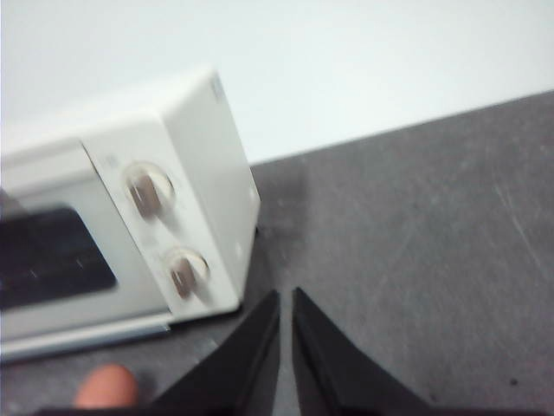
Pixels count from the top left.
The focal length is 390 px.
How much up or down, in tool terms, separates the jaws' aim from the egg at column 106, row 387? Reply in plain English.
I'd say 163 mm down.
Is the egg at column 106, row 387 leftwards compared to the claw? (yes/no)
yes
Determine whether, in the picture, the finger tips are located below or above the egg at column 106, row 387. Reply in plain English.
In the picture, the finger tips are above the egg at column 106, row 387.
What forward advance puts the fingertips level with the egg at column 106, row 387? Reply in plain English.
Approx. 123 mm.
